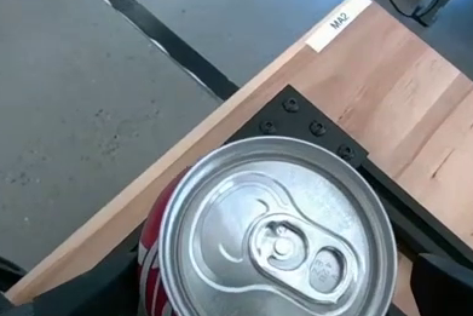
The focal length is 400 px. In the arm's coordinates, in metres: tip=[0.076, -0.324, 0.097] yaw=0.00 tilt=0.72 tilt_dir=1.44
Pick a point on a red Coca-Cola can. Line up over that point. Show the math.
Red Coca-Cola can: at (267, 246)
Where the gripper would land: (277, 271)
Offset right in the image: about -0.008 m
Offset up in the image: about 0.000 m
Image right, in the arm's axes = (cos(yaw), sin(yaw)) = (cos(0.00), sin(0.00)) = (1.000, 0.000)
Image up, in the arm's axes = (-sin(yaw), cos(yaw)) = (0.000, 1.000)
Move = offset right * image right + offset up * image up = -0.008 * (1.000, 0.000) + 0.000 * (0.000, 1.000) = (-0.008, 0.000) m
New position = tip + move = (0.076, -0.324) + (-0.008, 0.000) = (0.068, -0.324) m
Distance to move = sqrt((-0.008)^2 + 0.000^2) = 0.008 m
Already lined up (within 0.02 m)? 0.008 < 0.02, so yes
